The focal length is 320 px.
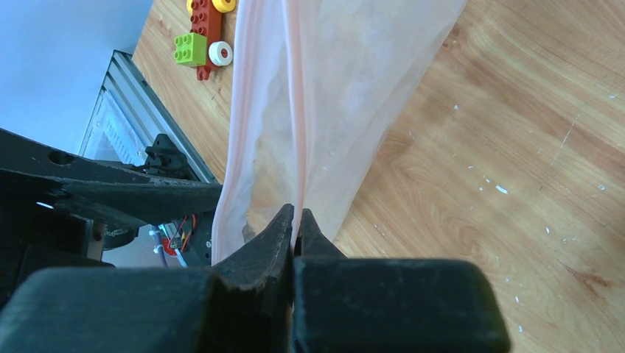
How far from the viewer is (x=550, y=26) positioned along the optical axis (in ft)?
0.688

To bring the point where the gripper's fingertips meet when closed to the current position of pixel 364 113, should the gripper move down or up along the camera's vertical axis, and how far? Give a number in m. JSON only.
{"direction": "up", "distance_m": 0.071}

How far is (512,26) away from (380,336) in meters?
0.265

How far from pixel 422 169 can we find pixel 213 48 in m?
0.269

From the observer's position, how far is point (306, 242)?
9.7cm

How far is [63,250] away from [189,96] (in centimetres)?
31.1

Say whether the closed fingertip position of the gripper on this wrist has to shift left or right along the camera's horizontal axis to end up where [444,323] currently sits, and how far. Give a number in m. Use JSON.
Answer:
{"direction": "right", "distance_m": 0.019}

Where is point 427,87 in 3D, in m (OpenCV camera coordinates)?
(0.096, -0.071, 0.256)

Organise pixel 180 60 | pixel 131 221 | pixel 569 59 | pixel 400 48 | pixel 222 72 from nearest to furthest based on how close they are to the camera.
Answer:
pixel 131 221, pixel 569 59, pixel 400 48, pixel 180 60, pixel 222 72

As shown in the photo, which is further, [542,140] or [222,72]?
[222,72]

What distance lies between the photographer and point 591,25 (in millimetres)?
198

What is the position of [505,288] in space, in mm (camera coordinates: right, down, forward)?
(143, 83, 228)

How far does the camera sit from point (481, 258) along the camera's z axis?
23.6 cm

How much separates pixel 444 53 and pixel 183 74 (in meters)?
0.340

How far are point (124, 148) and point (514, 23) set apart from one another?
21.92 inches

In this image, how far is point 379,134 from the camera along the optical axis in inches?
10.84

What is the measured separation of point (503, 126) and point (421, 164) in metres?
0.064

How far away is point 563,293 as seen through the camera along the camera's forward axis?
0.209 meters

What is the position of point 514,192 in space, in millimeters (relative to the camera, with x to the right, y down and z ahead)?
(146, 13, 224)

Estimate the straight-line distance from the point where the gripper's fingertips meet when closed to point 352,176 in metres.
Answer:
0.142

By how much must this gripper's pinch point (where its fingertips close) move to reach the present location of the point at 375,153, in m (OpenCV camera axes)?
(0.065, -0.037, 0.132)

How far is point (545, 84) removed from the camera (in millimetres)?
212

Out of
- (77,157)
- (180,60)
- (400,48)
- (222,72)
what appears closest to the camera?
(77,157)

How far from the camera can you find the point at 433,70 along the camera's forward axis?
0.252 metres

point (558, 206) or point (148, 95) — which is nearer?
point (558, 206)

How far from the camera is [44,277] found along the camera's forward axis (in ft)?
0.111

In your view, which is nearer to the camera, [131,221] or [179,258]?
[131,221]
